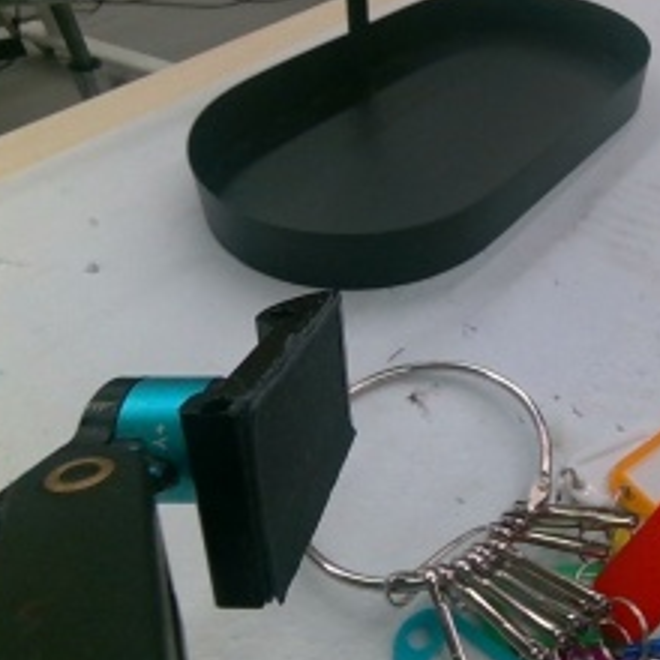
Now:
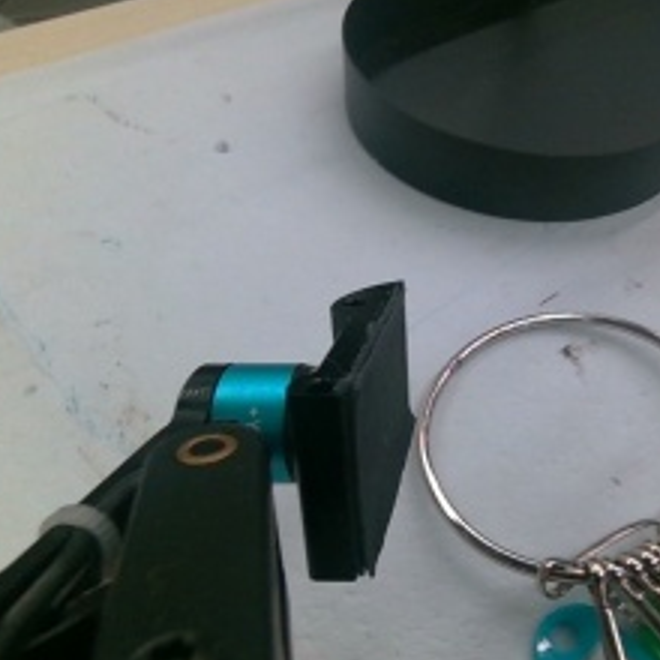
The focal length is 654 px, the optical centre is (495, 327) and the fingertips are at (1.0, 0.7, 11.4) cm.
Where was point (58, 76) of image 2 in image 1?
out of view
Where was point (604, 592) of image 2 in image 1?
[439, 592]
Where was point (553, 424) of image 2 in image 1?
[403, 462]
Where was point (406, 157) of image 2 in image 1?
[262, 249]
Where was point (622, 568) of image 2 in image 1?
[453, 570]
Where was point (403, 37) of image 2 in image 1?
[254, 140]
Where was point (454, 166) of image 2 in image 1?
[306, 250]
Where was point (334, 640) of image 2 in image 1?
out of view
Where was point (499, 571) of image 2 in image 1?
[362, 594]
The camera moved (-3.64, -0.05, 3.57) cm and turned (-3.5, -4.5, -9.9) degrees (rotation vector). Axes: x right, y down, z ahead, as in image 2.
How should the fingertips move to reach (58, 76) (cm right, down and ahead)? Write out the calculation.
Same point in image 1: out of view, so can't triangulate
Depth by eye ≈ 26.7 cm
Right of the camera ≈ -18.1 cm
Down from the camera ≈ -10.4 cm
Offset = (right, down, depth) - fingertips = (-18.1, -10.4, 26.7) - (1.0, 0.7, 11.4) = (-19.1, -11.1, 15.3) cm
Between the fingers? no
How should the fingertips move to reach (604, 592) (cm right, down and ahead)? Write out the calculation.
Same point in image 1: (439, 592)
Lens distortion: small
Without the rotation = (439, 592) rotated by (3.5, 4.5, 9.9) degrees = (451, 537)
Parallax in x = 451 - 604 = -153 px
Pixels from centre = 451 - 495 = -44 px
Depth = (focal length * move right - pixels from centre * move ahead) / parallax = (654 * (-3.64) - (-44) * 3.57) / (-153) = (-2380.56 - (-157.08)) / (-153) = -2223.48 / (-153) = 14.5 cm
Right of the camera = (x - centre x) * depth / focal length = (604 - 495) * 14.5 / 654 = 2.4 cm
Down from the camera = (y - centre y) * depth / focal length = (592 - 327) * 14.5 / 654 = 5.9 cm
Offset = (right, down, depth) - fingertips = (2.4, 5.9, 14.5) - (1.0, 0.7, 11.4) = (1.4, 5.2, 3.1) cm
Between the fingers? no
